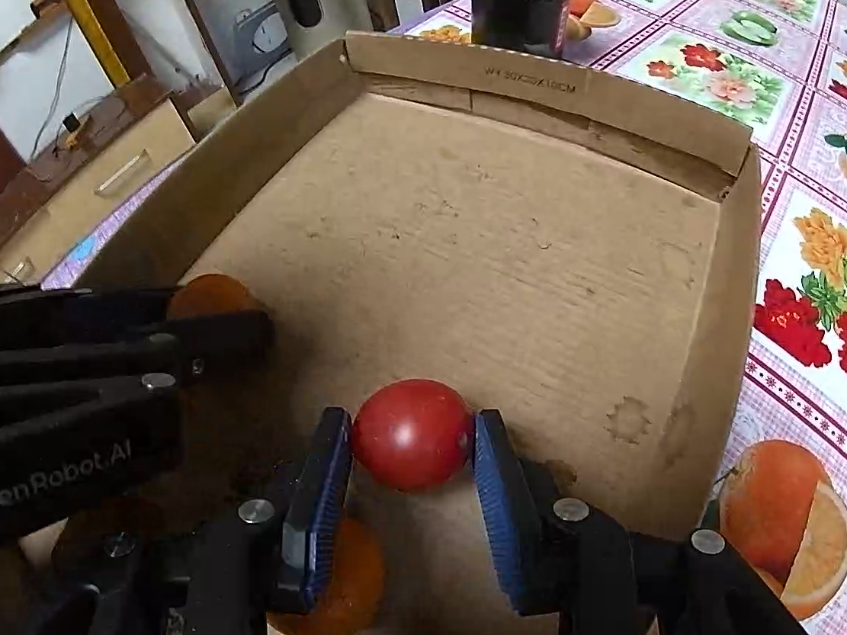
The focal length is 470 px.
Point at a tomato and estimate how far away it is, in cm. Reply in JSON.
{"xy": [412, 434], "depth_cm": 10.7}
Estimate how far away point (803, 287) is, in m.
0.140
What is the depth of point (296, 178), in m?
0.211
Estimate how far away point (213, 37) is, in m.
1.659
